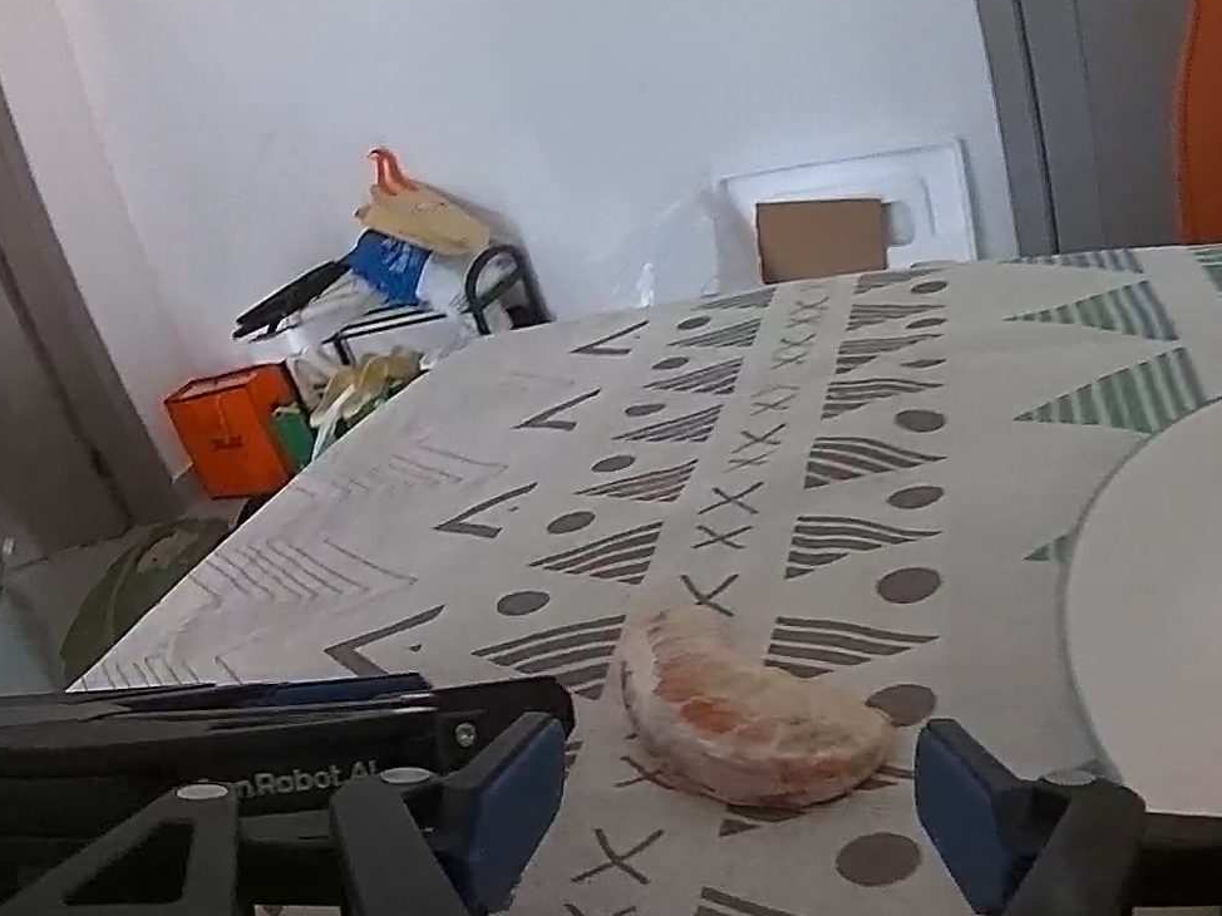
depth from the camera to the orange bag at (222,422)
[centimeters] approximately 225.9 cm
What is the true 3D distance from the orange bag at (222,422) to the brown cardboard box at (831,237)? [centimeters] approximately 169.5 cm
